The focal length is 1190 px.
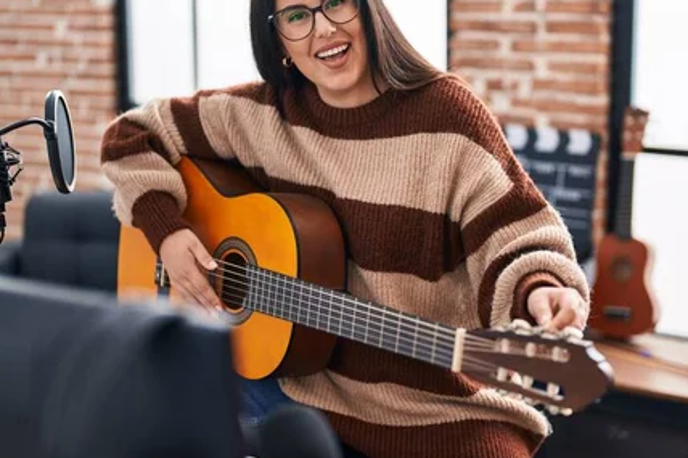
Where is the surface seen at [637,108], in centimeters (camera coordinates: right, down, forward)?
(72, -30, 289)

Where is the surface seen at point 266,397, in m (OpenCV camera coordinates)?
(-0.14, 0.30, 2.10)

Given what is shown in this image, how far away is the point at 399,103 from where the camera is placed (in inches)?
79.6

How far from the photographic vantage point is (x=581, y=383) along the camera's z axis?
1465 millimetres

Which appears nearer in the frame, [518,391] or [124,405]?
[124,405]

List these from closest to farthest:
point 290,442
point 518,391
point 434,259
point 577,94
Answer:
1. point 290,442
2. point 518,391
3. point 434,259
4. point 577,94

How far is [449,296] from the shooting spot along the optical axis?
6.46ft

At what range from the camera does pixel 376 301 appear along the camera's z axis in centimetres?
200

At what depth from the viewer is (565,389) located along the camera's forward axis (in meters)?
1.48

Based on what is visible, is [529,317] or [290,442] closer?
[290,442]

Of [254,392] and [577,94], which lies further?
[577,94]

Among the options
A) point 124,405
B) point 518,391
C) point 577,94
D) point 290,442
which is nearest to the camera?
point 124,405

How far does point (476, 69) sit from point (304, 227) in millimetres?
1322

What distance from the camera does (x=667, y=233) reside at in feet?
10.1

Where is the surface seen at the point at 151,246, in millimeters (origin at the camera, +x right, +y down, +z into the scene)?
(-366, 34, 2280)

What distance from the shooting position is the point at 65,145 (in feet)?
5.81

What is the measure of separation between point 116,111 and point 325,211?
7.29 feet

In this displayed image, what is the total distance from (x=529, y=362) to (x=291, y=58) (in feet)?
2.84

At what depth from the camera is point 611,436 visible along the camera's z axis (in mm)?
2789

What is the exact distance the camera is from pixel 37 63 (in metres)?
4.19

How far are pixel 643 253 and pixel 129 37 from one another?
6.77 feet

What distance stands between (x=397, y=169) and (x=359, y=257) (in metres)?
0.17

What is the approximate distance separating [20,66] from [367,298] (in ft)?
8.50
